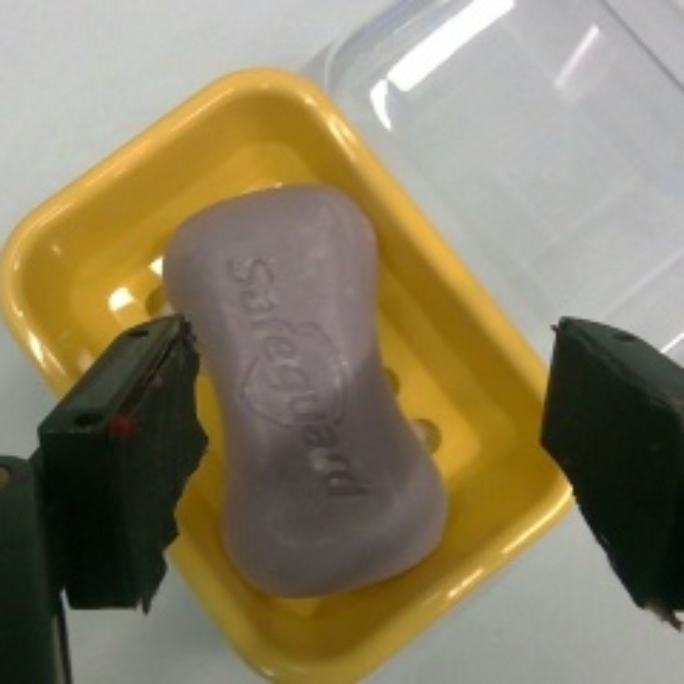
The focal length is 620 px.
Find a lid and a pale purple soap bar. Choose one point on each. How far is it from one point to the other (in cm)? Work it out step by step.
Lid: pixel (636, 206), depth ≈ 17.8 cm
Pale purple soap bar: pixel (334, 503), depth ≈ 12.6 cm
Offset in the image plane ≈ 11.4 cm
Depth offset = 17.8 - 12.6 = 5.2 cm
Distance = √(offset in the image plane² + depth offset²) = √(11.4² + 5.2²) = 12.5 cm
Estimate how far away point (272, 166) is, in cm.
16.7
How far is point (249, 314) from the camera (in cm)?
12.2
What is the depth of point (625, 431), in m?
0.080
